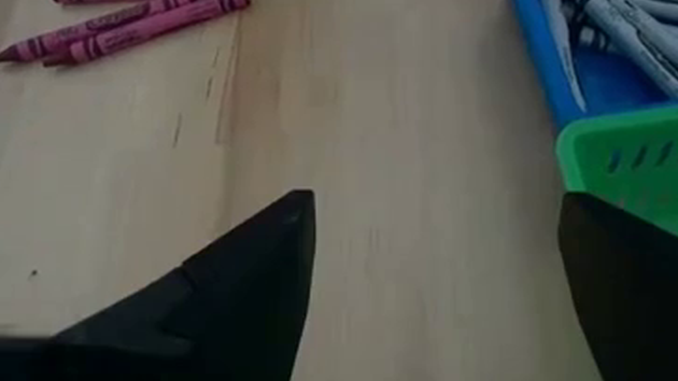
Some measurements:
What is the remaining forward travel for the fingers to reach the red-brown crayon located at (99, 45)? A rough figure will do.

0.15 meters

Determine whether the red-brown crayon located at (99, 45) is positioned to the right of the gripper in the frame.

no

